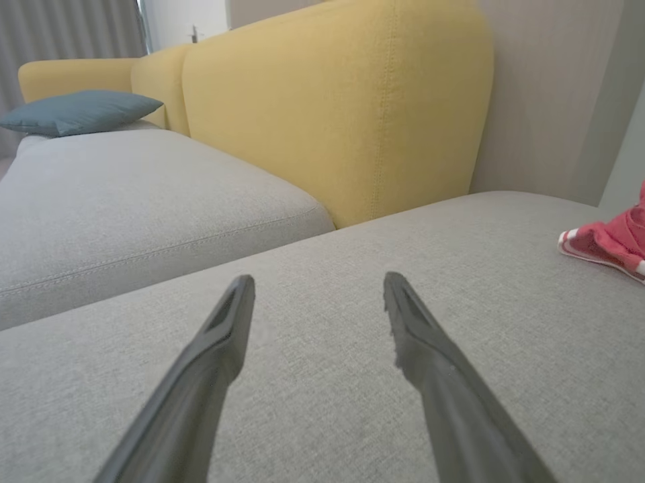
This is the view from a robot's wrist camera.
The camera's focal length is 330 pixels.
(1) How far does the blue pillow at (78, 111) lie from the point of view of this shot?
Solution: Somewhere near 122.9 centimetres.
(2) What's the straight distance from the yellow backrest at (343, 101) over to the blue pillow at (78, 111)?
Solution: The distance is about 120.2 centimetres.
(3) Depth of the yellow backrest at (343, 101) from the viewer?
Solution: It's about 56.3 centimetres away.
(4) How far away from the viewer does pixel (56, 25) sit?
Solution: 255.2 centimetres.
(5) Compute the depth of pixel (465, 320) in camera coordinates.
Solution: Looks like 22.4 centimetres.
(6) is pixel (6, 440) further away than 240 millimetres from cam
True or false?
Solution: false
